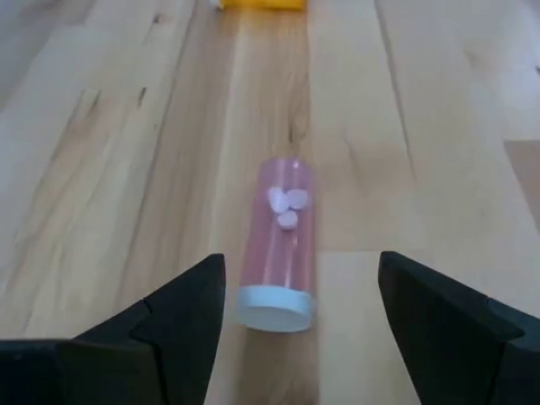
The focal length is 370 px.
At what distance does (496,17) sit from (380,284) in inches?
8.19

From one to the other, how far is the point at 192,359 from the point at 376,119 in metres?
0.146

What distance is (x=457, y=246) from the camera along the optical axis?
0.461ft

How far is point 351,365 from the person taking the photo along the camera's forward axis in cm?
12.0

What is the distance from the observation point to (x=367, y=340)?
124 mm

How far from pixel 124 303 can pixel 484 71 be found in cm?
21.0

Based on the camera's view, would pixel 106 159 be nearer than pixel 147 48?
Yes

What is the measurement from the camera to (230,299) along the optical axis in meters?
0.135

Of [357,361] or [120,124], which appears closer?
[357,361]

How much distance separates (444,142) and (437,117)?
17 mm

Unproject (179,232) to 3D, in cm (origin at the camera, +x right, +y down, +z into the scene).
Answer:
(-3.8, 1.3, 15.2)

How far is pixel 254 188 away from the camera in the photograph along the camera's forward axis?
16.2cm

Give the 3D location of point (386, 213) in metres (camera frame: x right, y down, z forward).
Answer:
(0.048, 0.004, 0.151)

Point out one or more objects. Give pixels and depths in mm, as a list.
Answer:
- pink medicine bottle [281, 241]: 143 mm

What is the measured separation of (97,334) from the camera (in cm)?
6.0

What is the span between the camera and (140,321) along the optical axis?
6.5cm

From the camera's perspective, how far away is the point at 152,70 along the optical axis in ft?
0.710

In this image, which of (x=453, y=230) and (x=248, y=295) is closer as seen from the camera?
(x=248, y=295)
